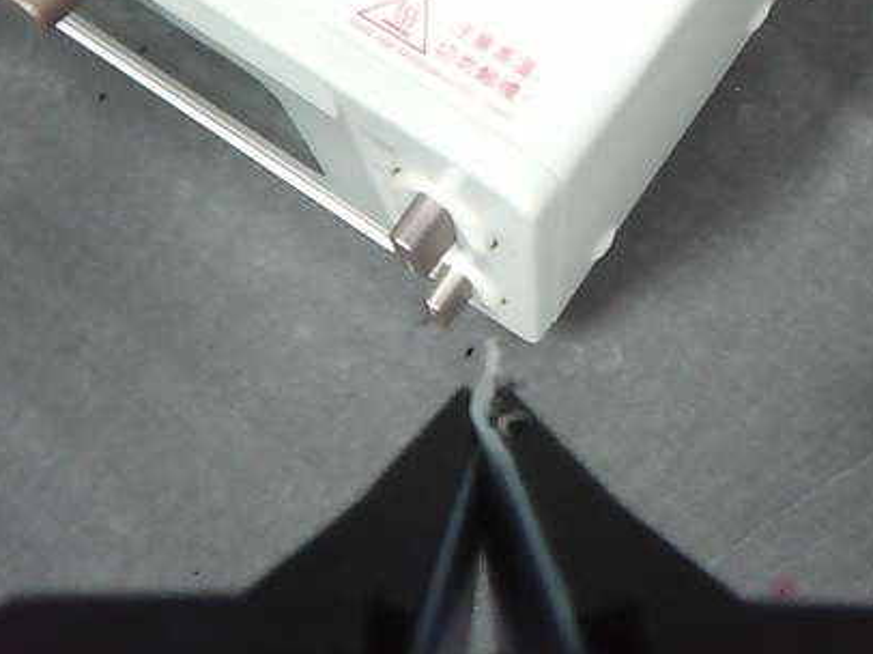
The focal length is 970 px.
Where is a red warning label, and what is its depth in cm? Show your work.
Pixel: (401, 13)
Edge pixels: (370, 21), (426, 21)
Size in the image = 426 - 370 = 56 px
Physical size ≈ 1.4 cm
Depth = focal length · physical size / size in the image = 970 · 1.4 / 56 = 24.2 cm
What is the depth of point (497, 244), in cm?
27.5
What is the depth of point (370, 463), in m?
0.41
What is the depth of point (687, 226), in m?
0.43
